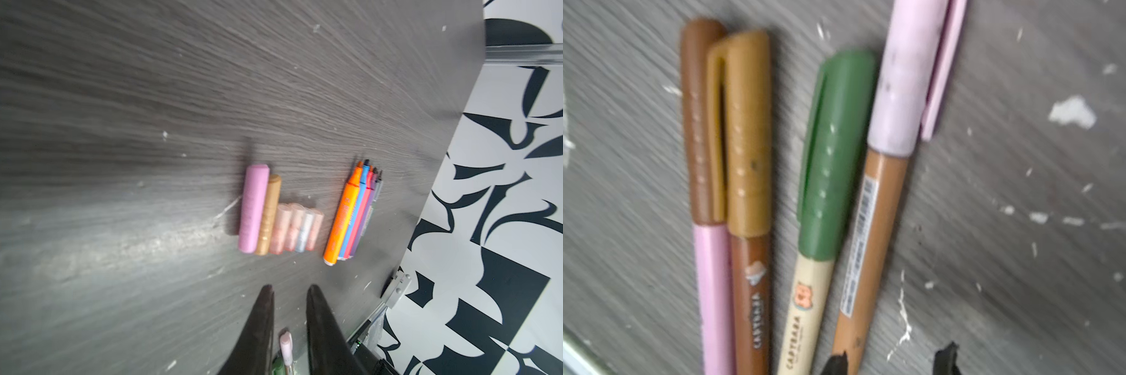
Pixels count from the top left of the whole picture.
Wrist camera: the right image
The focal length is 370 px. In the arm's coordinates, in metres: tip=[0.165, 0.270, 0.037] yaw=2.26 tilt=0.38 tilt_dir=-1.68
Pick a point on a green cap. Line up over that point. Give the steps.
Green cap: at (825, 229)
Spot straight below the gripper: (913, 310)
Gap right in the image: about -0.023 m
Gap up in the image: about 0.028 m
Image right, in the arm's axes = (cos(yaw), sin(yaw)) = (cos(2.26), sin(2.26)) = (-0.636, 0.772)
Image up, in the arm's axes = (-sin(yaw), cos(yaw)) = (-0.772, -0.636)
Move = gap right * image right + gap up * image up = -0.023 * (-0.636, 0.772) + 0.028 * (-0.772, -0.636) = (-0.007, -0.036) m
New position = tip + move = (0.165, 0.270) + (-0.007, -0.036) = (0.158, 0.234) m
Distance to move = sqrt((-0.007)^2 + (-0.036)^2) = 0.037 m
Lined up before the move (within 0.02 m)? 0.037 >= 0.02, so no
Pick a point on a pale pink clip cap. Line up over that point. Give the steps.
Pale pink clip cap: at (897, 93)
Spot straight below the gripper: (913, 310)
Gap right in the image: about -0.002 m
Gap up in the image: about 0.065 m
Image right, in the arm's axes = (cos(yaw), sin(yaw)) = (cos(2.26), sin(2.26)) = (-0.636, 0.772)
Image up, in the arm's axes = (-sin(yaw), cos(yaw)) = (-0.772, -0.636)
Move = gap right * image right + gap up * image up = -0.002 * (-0.636, 0.772) + 0.065 * (-0.772, -0.636) = (-0.049, -0.043) m
New position = tip + move = (0.165, 0.270) + (-0.049, -0.043) = (0.116, 0.227) m
Distance to move = sqrt((-0.049)^2 + (-0.043)^2) = 0.065 m
Lined up before the move (within 0.02 m)? 0.065 >= 0.02, so no
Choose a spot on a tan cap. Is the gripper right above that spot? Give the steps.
Tan cap: at (748, 229)
Spot straight below the gripper: (913, 310)
Gap right in the image: about -0.049 m
Gap up in the image: about 0.026 m
Image right, in the arm's axes = (cos(yaw), sin(yaw)) = (cos(2.26), sin(2.26)) = (-0.636, 0.772)
Image up, in the arm's axes = (-sin(yaw), cos(yaw)) = (-0.772, -0.636)
Move = gap right * image right + gap up * image up = -0.049 * (-0.636, 0.772) + 0.026 * (-0.772, -0.636) = (0.011, -0.054) m
New position = tip + move = (0.165, 0.270) + (0.011, -0.054) = (0.176, 0.216) m
Distance to move = sqrt(0.011^2 + (-0.054)^2) = 0.055 m
Lined up (within 0.02 m)? 0.055 >= 0.02, so no
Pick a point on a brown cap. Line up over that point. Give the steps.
Brown cap: at (705, 216)
Spot straight below the gripper: (913, 310)
Gap right in the image: about -0.064 m
Gap up in the image: about 0.029 m
Image right, in the arm's axes = (cos(yaw), sin(yaw)) = (cos(2.26), sin(2.26)) = (-0.636, 0.772)
Image up, in the arm's axes = (-sin(yaw), cos(yaw)) = (-0.772, -0.636)
Move = gap right * image right + gap up * image up = -0.064 * (-0.636, 0.772) + 0.029 * (-0.772, -0.636) = (0.018, -0.068) m
New position = tip + move = (0.165, 0.270) + (0.018, -0.068) = (0.183, 0.202) m
Distance to move = sqrt(0.018^2 + (-0.068)^2) = 0.070 m
Lined up before the move (within 0.02 m)? 0.070 >= 0.02, so no
